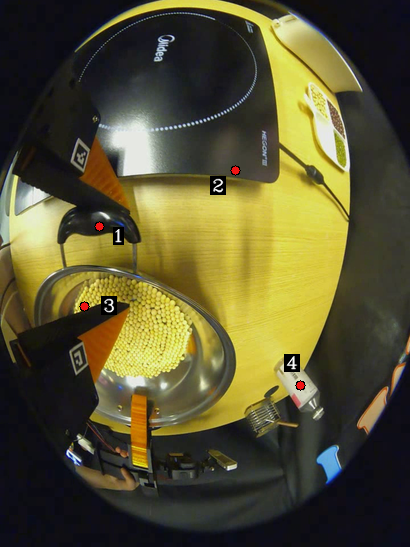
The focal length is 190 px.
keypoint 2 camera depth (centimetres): 13
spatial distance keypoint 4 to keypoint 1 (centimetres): 42
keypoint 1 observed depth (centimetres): 10
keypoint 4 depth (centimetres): 26
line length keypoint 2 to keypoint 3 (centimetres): 23
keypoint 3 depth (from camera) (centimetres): 16
